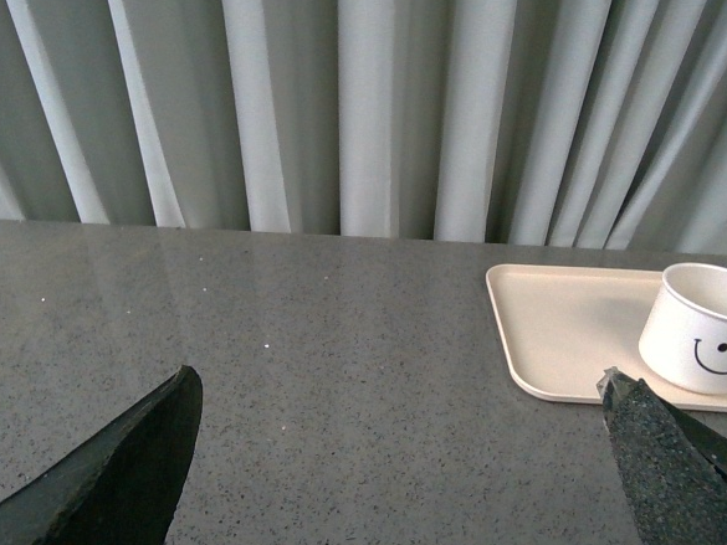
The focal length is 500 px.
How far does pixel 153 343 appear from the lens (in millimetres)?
484

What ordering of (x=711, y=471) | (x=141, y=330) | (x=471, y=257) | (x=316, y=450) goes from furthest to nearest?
(x=471, y=257)
(x=141, y=330)
(x=316, y=450)
(x=711, y=471)

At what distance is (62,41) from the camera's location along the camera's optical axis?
22.84 inches

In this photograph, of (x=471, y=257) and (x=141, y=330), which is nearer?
(x=141, y=330)

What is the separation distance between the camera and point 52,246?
26.18 inches

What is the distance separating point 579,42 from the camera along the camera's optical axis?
1.764 ft

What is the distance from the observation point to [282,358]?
468 mm

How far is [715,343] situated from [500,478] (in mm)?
205

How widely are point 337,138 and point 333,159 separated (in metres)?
0.031

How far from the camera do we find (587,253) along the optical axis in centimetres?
66.9

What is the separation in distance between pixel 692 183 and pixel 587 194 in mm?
140

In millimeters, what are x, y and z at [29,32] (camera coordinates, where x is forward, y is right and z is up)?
(560, -383, 275)

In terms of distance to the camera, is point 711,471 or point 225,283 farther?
point 225,283

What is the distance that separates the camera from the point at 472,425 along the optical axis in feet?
1.312

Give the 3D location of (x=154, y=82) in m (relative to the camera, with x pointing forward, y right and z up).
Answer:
(0.578, -0.245, 0.223)

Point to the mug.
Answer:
(701,330)

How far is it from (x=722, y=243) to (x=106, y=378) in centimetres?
76.2

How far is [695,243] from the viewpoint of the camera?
675mm
